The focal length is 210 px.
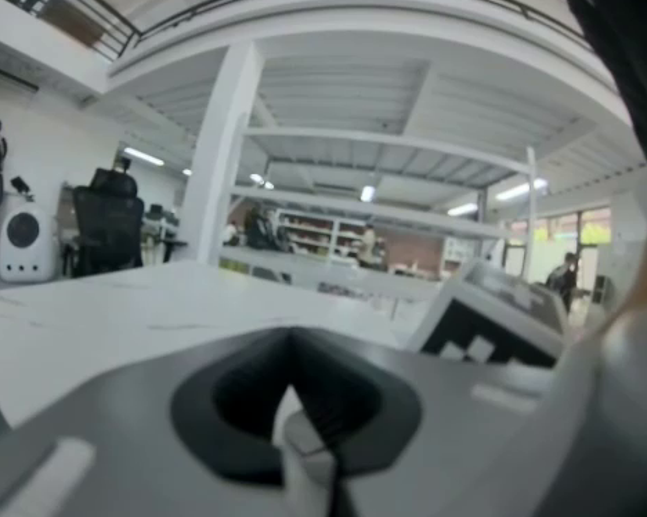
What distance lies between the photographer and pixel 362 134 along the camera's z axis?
1.043 meters

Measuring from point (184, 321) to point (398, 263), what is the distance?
5.532 metres

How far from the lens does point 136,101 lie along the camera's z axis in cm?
166.7

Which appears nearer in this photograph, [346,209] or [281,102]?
[346,209]

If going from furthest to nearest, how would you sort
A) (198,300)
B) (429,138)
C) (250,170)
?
(250,170) > (429,138) > (198,300)

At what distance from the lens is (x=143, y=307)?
29.3cm

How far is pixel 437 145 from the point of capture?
39.66 inches

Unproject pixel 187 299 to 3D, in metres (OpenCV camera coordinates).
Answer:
(-0.288, 0.098, 0.392)

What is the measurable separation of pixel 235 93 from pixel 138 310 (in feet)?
4.583

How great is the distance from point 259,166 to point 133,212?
11.275 feet

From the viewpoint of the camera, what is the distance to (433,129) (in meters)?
2.226

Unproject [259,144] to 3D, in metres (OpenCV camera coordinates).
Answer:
(-0.448, -0.821, 1.299)

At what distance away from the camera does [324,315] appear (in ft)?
1.683

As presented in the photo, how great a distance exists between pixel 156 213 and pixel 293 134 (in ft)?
16.811

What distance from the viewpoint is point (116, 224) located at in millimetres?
895

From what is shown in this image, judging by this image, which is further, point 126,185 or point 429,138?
point 429,138

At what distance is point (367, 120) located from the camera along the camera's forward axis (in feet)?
7.556

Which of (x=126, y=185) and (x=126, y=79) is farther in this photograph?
(x=126, y=79)

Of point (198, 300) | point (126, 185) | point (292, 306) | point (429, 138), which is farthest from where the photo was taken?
point (429, 138)

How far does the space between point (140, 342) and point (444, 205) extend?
577.3 centimetres

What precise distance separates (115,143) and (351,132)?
434.4cm

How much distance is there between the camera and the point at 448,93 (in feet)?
5.112

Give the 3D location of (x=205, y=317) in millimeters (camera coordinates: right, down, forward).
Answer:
(-216, 117, 350)
